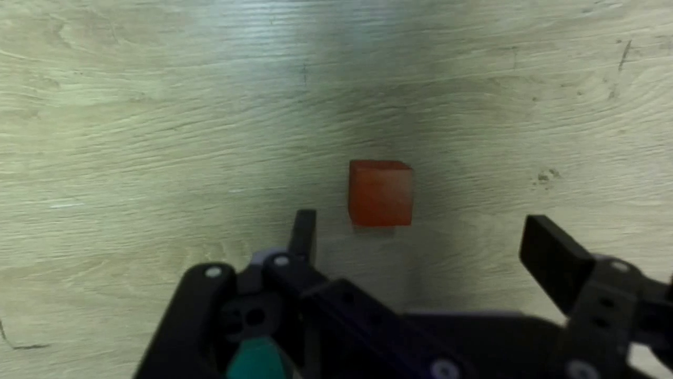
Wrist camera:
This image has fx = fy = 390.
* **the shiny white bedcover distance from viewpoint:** Not in this picture.
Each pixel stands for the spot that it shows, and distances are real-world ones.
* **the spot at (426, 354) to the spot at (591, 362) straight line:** 31 mm.
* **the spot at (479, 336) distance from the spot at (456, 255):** 244 mm.
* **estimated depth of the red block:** 264 mm.
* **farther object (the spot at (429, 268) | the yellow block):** No yellow block visible.
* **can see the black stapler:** False.
